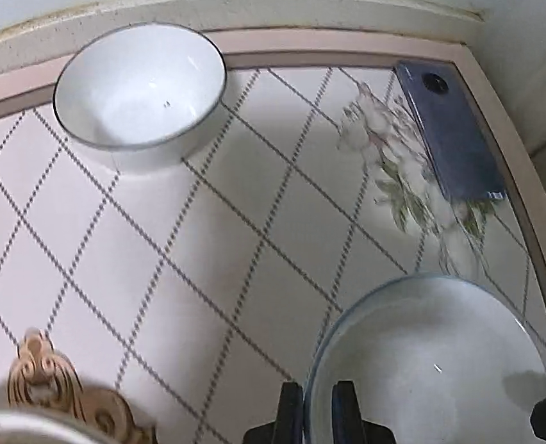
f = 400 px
Which is closest to the camera between the table at (208,252) and the spot at pixel (424,153)?
the table at (208,252)
Please tell me the depth of the blue phone at (452,136) as seen from the camera. In centimetres, please.
about 32.7 cm
Which is further off, the spot at pixel (156,9) or the white plate at (56,432)?
the spot at pixel (156,9)
Which object, the spot at pixel (389,378) or the spot at pixel (313,170), has more distance to the camera?
the spot at pixel (313,170)
From where this photo was taken, how far away is the spot at pixel (354,229) in centimetres?
about 27.8 cm
